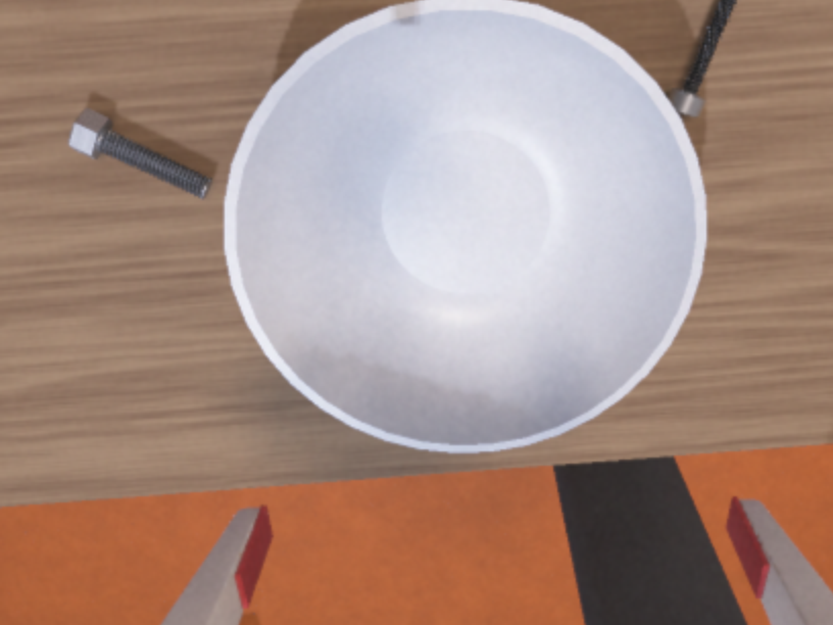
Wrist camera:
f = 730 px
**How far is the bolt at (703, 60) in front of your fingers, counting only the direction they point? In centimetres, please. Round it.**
about 15 cm

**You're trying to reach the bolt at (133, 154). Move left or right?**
left

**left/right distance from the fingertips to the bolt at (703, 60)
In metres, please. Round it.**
0.07 m right

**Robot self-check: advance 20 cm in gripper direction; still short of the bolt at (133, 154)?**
no

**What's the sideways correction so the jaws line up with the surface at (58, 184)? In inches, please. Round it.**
5 in left

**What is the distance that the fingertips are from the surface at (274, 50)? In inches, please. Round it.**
about 7 in

